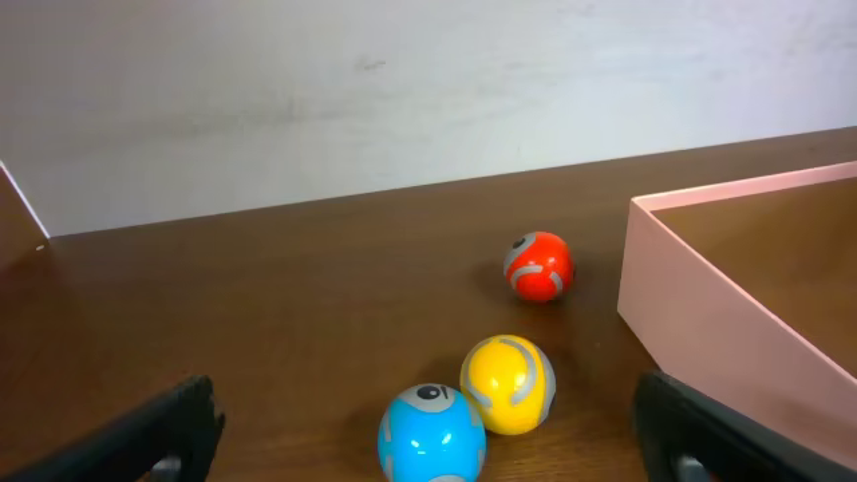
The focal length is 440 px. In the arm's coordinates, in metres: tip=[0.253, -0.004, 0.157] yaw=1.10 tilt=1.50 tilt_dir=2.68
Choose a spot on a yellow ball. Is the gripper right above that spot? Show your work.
Yellow ball: at (506, 370)
Going straight down, the gripper lands: below the picture
Offset right in the picture ≈ 0.030 m
Offset up in the picture ≈ 0.114 m
Picture right, in the arm's axes = (cos(yaw), sin(yaw)) = (cos(1.10), sin(1.10)) = (0.454, 0.891)
Picture up, in the arm's axes = (-sin(yaw), cos(yaw)) = (-0.891, 0.454)
Move = offset right × picture right + offset up × picture up = 0.030 × (0.454, 0.891) + 0.114 × (-0.891, 0.454) = (-0.088, 0.078) m
Target = tip + move = (0.253, -0.004) + (-0.088, 0.078) = (0.165, 0.074) m
Distance to move = √((-0.088)² + 0.078²) = 0.118 m
Lined up (within 0.02 m)? 0.118 ≥ 0.02, so no
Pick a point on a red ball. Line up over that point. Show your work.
Red ball: at (540, 265)
Going straight down, the gripper lands: below the picture
Offset right in the picture ≈ 0.073 m
Offset up in the picture ≈ 0.227 m
Picture right, in the arm's axes = (cos(yaw), sin(yaw)) = (cos(1.10), sin(1.10)) = (0.454, 0.891)
Picture up, in the arm's axes = (-sin(yaw), cos(yaw)) = (-0.891, 0.454)
Move = offset right × picture right + offset up × picture up = 0.073 × (0.454, 0.891) + 0.227 × (-0.891, 0.454) = (-0.169, 0.168) m
Target = tip + move = (0.253, -0.004) + (-0.169, 0.168) = (0.084, 0.164) m
Distance to move = √((-0.169)² + 0.168²) = 0.238 m
Lined up to begin with (within 0.02 m)? 0.238 ≥ 0.02, so no
